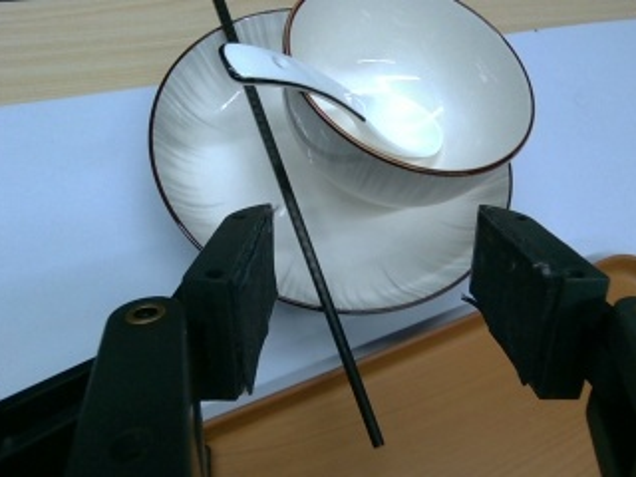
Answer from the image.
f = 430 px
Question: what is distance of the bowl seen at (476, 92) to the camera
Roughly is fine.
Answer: 0.21 m

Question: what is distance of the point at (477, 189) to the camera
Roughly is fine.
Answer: 0.22 m

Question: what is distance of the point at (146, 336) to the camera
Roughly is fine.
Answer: 0.07 m

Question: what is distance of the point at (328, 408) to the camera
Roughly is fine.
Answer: 0.18 m

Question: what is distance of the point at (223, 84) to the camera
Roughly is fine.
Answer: 0.23 m

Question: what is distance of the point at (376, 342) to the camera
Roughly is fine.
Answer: 0.20 m

